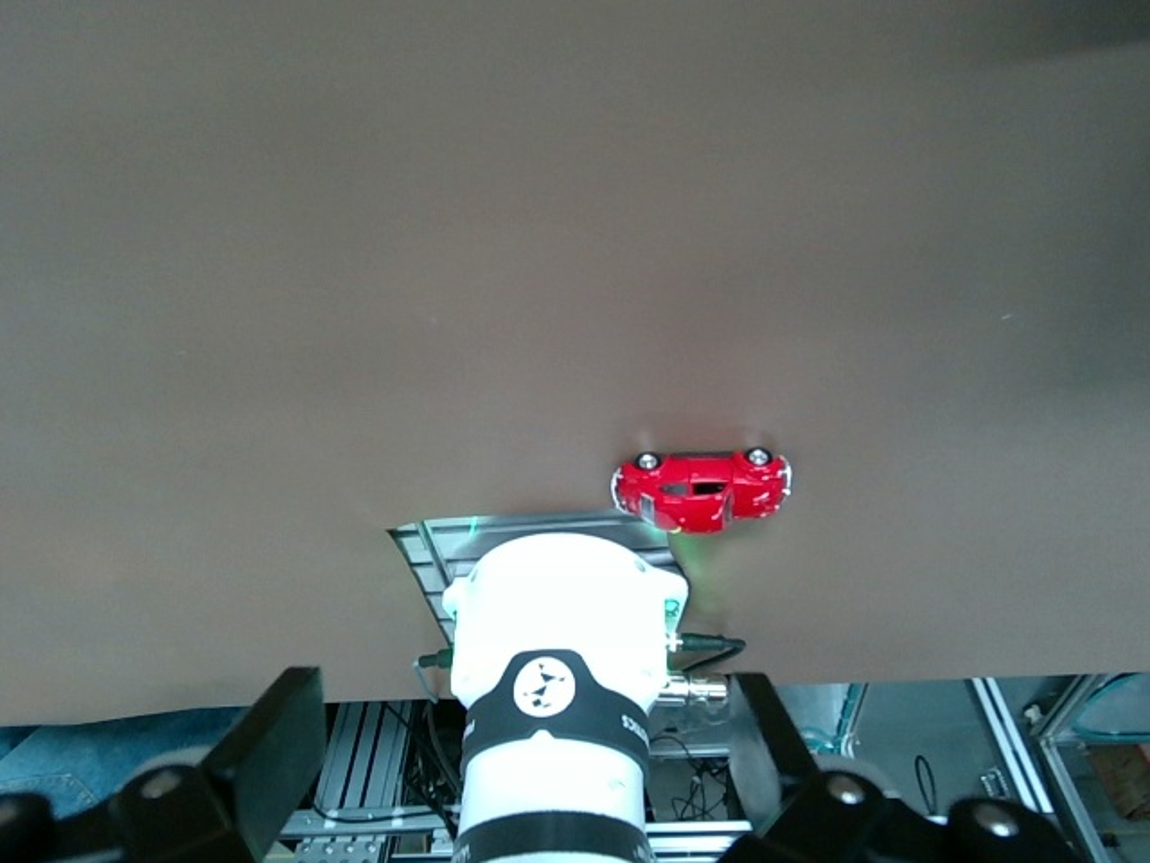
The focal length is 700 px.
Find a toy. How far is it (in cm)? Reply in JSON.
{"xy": [696, 493], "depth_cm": 42.8}
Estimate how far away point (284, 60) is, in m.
0.293
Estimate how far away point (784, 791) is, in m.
0.113
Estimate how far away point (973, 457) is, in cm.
45.0
